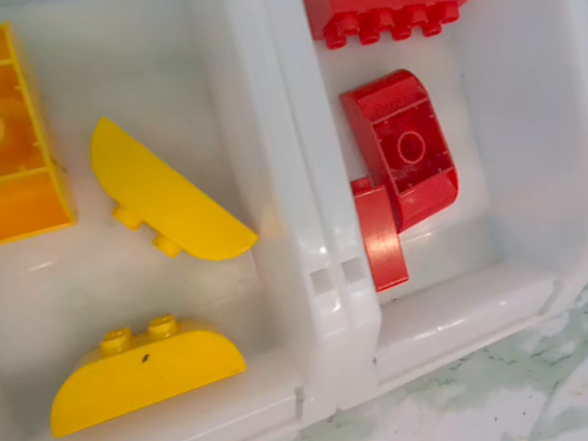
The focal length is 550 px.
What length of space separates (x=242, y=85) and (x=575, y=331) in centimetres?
22.0

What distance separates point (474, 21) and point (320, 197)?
0.445 feet

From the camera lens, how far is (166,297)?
0.23 m

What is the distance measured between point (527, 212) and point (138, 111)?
0.17 meters

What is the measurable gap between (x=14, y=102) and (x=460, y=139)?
18.2cm

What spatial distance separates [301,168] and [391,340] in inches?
3.14

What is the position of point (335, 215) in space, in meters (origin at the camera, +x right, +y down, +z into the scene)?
(0.014, -0.001, 0.165)

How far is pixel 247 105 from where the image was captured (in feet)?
0.56

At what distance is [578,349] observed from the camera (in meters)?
0.28

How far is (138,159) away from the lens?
19.7 centimetres

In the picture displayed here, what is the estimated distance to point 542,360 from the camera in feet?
0.89

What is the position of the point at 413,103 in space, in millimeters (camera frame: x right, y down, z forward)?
(53, -47, 232)

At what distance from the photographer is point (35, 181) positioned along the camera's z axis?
7.27 inches

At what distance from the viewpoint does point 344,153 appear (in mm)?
247

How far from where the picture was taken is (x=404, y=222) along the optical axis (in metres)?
0.23

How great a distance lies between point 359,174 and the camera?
0.25m

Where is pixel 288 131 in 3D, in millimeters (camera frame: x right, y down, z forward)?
(0, -24, 163)

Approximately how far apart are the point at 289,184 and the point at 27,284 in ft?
0.38
